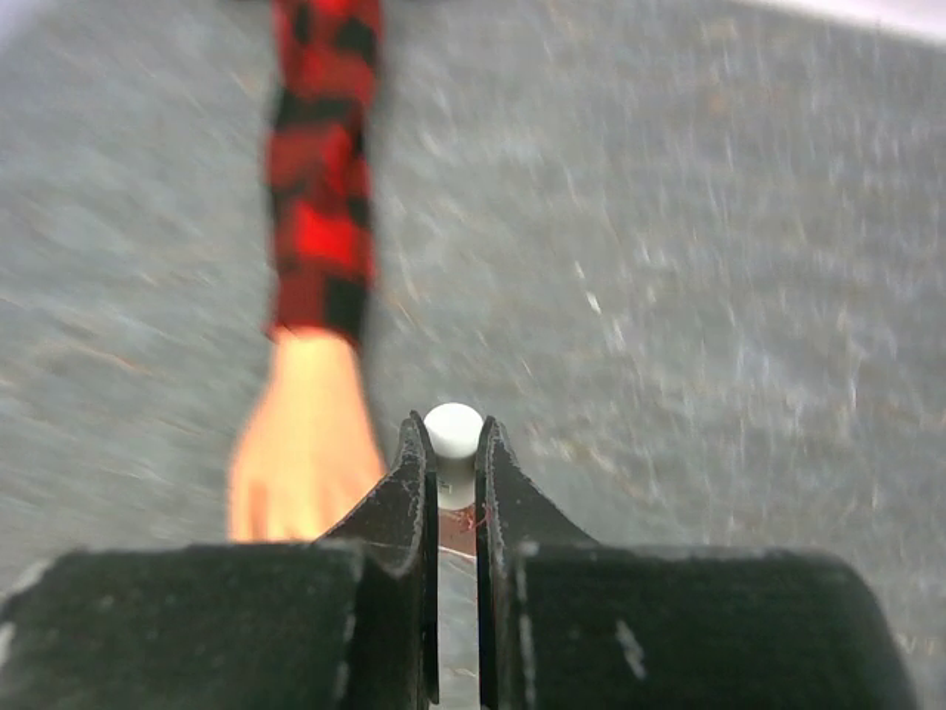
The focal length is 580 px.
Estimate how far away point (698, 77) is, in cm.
47.4
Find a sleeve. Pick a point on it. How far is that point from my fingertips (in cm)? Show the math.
Where the fingertips would meet: pixel (462, 437), depth ≈ 14.9 cm
Sleeve: pixel (327, 37), depth ≈ 43.6 cm
Forward = object depth − fingertip depth = 43.6 − 14.9 = 28.7 cm
Right of the fingertips ≈ -10.7 cm
Down from the fingertips ≈ -26.3 cm
Total distance = √(forward² + right² + down²) = √(28.7² + (-10.7)² + (-26.3)²) = 40.4 cm
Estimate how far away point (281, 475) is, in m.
0.316
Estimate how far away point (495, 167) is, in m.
0.443
